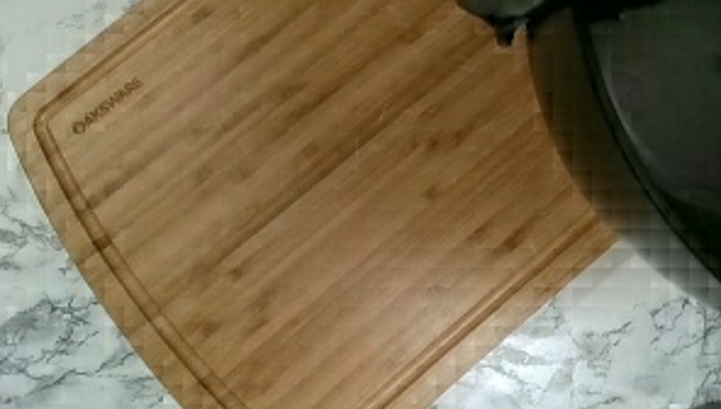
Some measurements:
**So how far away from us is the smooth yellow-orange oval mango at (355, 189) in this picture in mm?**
The camera can't see the smooth yellow-orange oval mango from here.

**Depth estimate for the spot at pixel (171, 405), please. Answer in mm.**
Approximately 447 millimeters.

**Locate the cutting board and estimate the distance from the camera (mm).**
(295, 208), 440 millimeters

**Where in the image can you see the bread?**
I'd need a view that shows the bread, and this one doesn't.

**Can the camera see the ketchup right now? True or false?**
false

